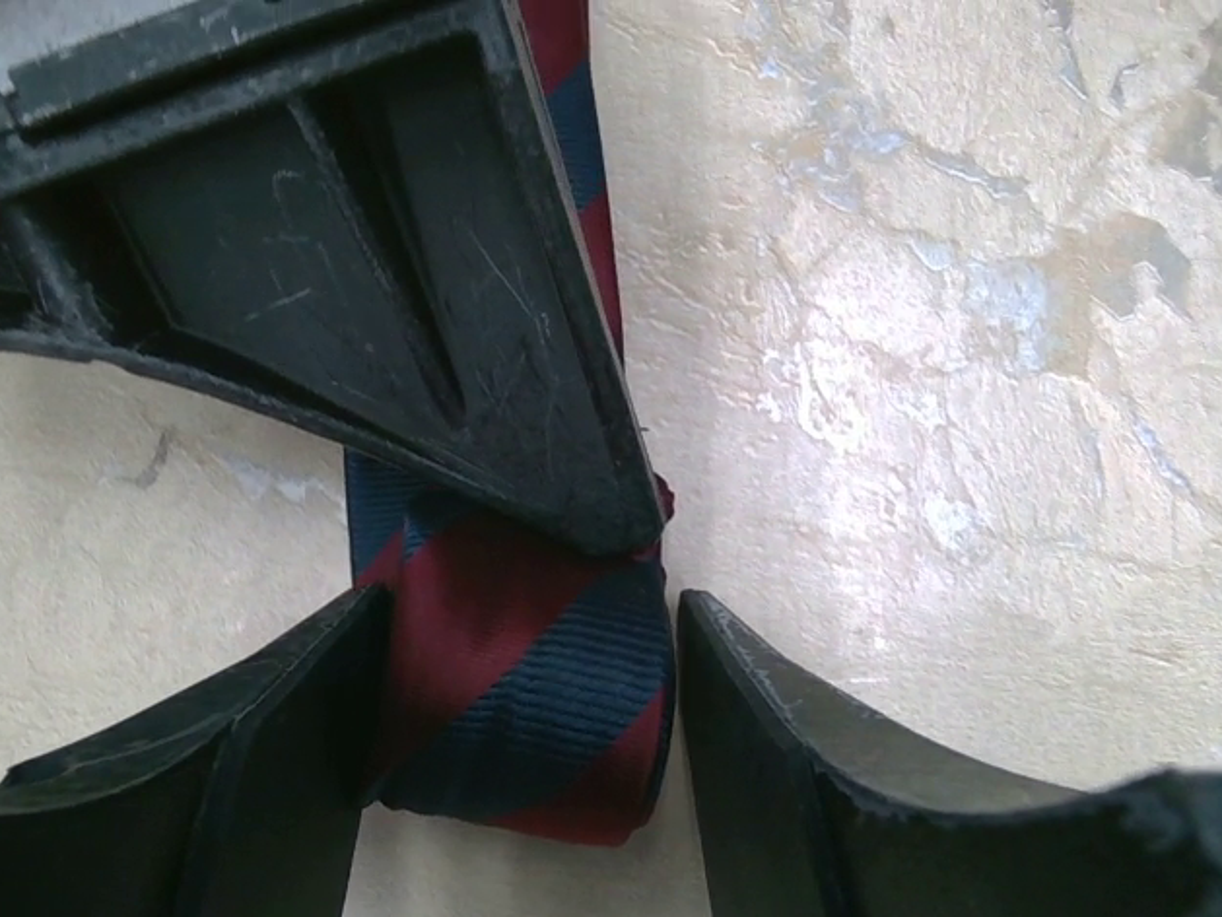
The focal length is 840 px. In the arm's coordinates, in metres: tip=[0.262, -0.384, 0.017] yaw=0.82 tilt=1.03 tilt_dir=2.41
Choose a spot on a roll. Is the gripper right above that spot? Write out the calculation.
Roll: at (525, 710)
Where the gripper would land: (531, 607)
Offset right in the picture: about 0.002 m
Offset up in the picture: about -0.016 m
Picture right, in the arm's axes = (cos(yaw), sin(yaw)) = (cos(0.82), sin(0.82)) = (0.682, 0.731)
Picture up, in the arm's axes = (-sin(yaw), cos(yaw)) = (-0.731, 0.682)
Move = offset right * picture right + offset up * picture up = 0.002 * (0.682, 0.731) + (-0.016) * (-0.731, 0.682) = (0.013, -0.009) m
Target = tip + move = (0.262, -0.384) + (0.013, -0.009) = (0.275, -0.393) m
Length of the move = sqrt(0.013^2 + (-0.009)^2) = 0.016 m
Lined up (within 0.02 m)? 0.016 < 0.02, so yes
